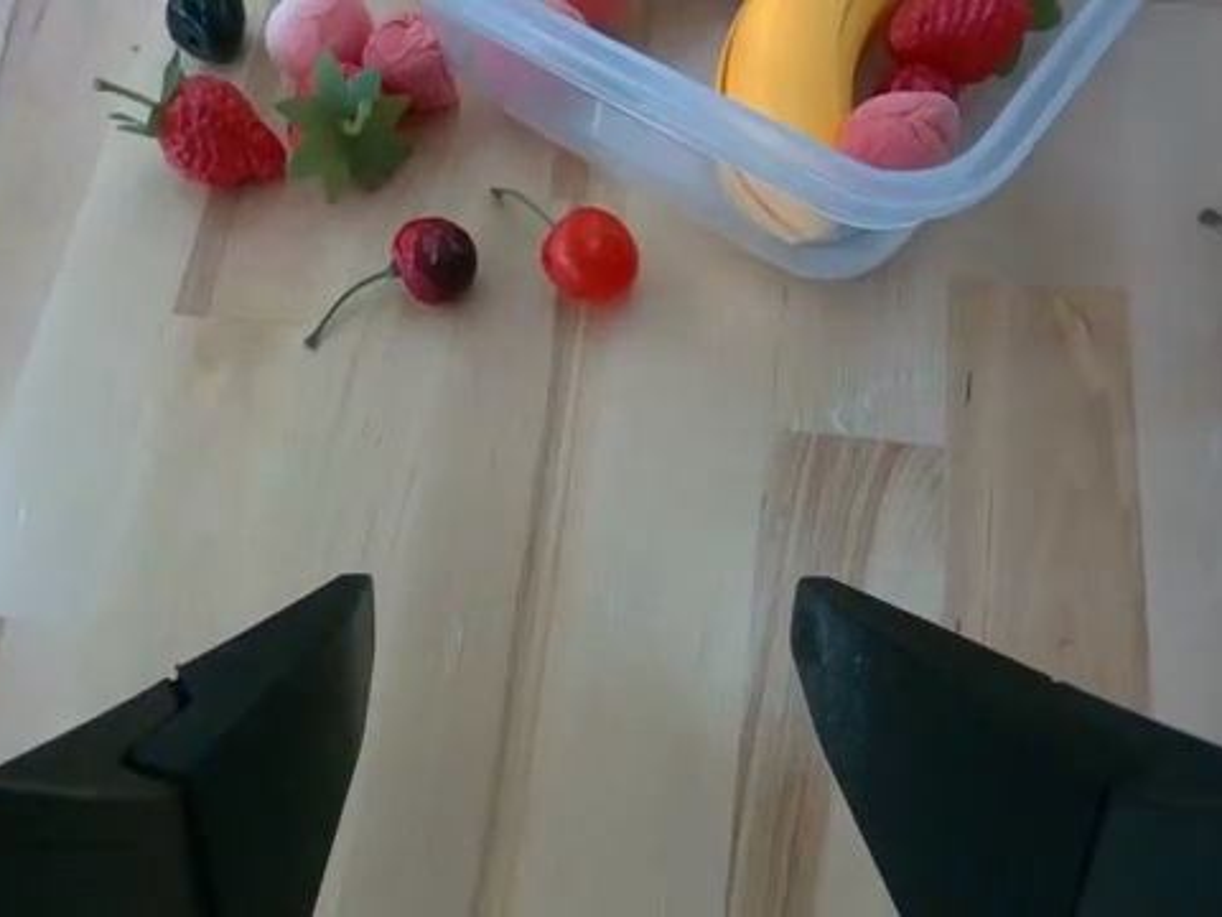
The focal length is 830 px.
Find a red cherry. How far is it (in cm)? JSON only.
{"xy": [591, 253], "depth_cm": 21.3}
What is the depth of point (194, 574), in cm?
22.1
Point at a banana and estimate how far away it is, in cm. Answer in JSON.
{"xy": [795, 39], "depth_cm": 20.6}
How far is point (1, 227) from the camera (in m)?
0.27
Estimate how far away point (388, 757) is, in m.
0.20
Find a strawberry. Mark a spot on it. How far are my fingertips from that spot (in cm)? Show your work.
Where the fingertips would meet: pixel (587, 609), depth ≈ 11.0 cm
Strawberry: pixel (217, 141), depth ≈ 24.1 cm
Forward = object depth - fingertip depth = 24.1 - 11.0 = 13.1 cm
Right of the fingertips ≈ -9.6 cm
Down from the fingertips ≈ -11.4 cm
Straight-line distance = √(forward² + right² + down²) = √(13.1² + (-9.6)² + (-11.4)²) = 19.8 cm
